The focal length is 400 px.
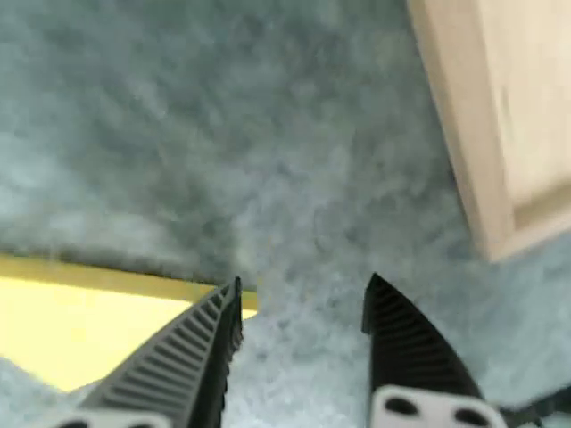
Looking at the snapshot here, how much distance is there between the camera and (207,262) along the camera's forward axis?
0.399ft

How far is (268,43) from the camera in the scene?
0.084 metres

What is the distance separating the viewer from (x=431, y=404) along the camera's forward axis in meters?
0.072

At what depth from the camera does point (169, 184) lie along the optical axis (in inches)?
3.97

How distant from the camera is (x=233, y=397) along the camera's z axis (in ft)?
0.592

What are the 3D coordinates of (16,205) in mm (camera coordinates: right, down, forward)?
(-64, -2, 97)

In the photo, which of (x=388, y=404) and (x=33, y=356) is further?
(x=33, y=356)

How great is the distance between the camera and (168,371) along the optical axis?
0.084 meters

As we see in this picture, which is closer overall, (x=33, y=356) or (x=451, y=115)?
(x=451, y=115)

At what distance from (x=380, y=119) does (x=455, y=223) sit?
5.3 cm

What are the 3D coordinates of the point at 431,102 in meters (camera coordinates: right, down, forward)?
(0.037, -0.028, 0.100)

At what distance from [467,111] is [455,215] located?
0.041m

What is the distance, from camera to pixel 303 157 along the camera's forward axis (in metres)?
0.103

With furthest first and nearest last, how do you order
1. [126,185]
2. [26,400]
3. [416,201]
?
1. [26,400]
2. [416,201]
3. [126,185]

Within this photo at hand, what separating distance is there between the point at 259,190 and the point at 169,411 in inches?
2.20

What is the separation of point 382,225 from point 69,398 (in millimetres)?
133

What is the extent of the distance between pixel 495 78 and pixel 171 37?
0.248 feet

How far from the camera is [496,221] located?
0.125m

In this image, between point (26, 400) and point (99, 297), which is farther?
point (26, 400)

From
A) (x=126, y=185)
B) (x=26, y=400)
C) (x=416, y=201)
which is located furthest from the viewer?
(x=26, y=400)

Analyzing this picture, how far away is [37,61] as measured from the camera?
0.256 ft

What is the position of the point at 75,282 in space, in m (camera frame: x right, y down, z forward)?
(-0.056, 0.018, 0.110)
